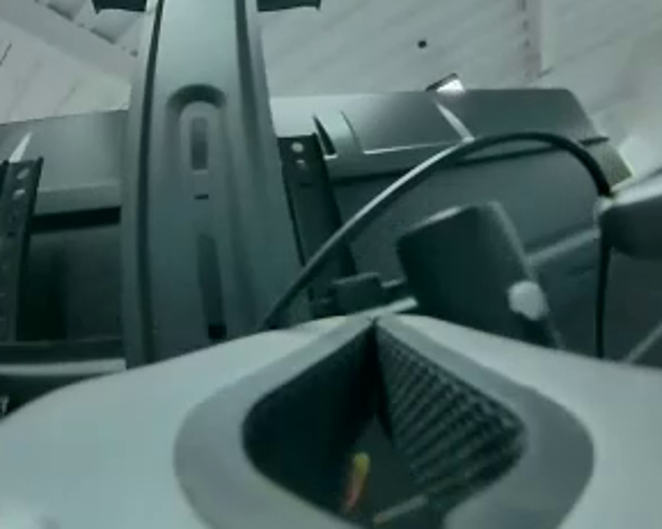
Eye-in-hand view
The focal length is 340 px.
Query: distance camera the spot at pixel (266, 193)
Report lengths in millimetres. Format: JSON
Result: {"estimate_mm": 156}
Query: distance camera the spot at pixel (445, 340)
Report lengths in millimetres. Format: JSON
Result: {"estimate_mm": 101}
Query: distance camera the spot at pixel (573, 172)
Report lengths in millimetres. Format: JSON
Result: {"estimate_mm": 345}
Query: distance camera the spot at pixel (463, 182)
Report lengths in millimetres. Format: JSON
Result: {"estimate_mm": 306}
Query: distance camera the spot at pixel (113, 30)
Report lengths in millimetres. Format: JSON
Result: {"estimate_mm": 1227}
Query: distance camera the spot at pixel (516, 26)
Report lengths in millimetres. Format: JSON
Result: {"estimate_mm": 1774}
